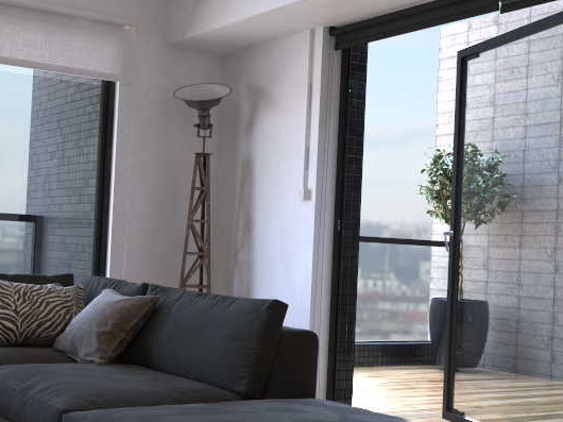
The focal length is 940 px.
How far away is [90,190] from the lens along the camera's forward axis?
534 centimetres

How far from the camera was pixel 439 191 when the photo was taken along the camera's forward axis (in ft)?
25.9

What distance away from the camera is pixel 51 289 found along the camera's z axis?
14.1 ft

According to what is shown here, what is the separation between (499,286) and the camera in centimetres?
485

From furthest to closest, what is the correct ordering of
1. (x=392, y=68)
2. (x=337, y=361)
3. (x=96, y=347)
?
(x=392, y=68) > (x=337, y=361) > (x=96, y=347)

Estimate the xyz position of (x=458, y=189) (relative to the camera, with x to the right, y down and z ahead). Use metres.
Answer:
(0.97, -0.12, 5.31)

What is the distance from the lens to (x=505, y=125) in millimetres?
4903

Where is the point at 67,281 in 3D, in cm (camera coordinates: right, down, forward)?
(-108, 35, 467)

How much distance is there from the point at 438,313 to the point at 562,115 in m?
3.52

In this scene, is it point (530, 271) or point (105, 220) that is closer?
point (530, 271)

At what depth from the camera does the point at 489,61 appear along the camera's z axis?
5090mm

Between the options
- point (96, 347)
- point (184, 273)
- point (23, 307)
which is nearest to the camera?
point (96, 347)

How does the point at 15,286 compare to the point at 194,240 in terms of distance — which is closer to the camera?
the point at 15,286

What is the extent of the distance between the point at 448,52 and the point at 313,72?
13.1 ft

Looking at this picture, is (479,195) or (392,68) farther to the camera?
(392,68)

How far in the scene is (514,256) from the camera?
15.6 ft

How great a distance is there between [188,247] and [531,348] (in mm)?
2084

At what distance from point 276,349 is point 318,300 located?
164 centimetres

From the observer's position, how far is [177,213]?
5583 millimetres

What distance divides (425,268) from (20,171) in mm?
4219

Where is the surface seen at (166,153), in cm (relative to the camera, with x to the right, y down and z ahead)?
(-68, -34, 554)

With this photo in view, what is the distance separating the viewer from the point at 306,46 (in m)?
5.08

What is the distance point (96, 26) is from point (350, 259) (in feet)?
6.34
